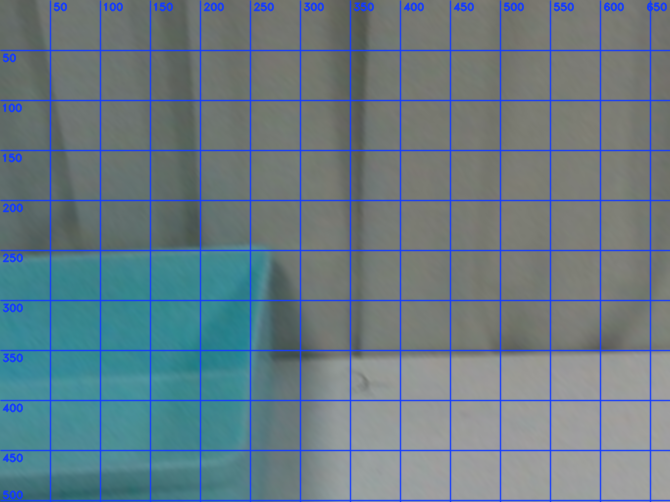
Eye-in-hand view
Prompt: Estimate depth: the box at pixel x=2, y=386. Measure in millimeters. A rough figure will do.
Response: 599 millimetres

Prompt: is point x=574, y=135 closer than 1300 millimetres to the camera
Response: yes

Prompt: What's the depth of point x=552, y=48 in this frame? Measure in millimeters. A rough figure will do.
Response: 505 millimetres

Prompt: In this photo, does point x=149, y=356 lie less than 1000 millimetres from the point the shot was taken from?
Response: yes

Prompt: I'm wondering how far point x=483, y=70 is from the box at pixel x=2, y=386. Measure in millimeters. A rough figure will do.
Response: 417 millimetres

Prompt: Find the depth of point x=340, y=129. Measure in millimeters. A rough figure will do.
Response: 537 millimetres

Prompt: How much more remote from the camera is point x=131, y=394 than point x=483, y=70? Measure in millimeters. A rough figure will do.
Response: 84 millimetres

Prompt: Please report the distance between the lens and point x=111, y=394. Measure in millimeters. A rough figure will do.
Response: 584 millimetres

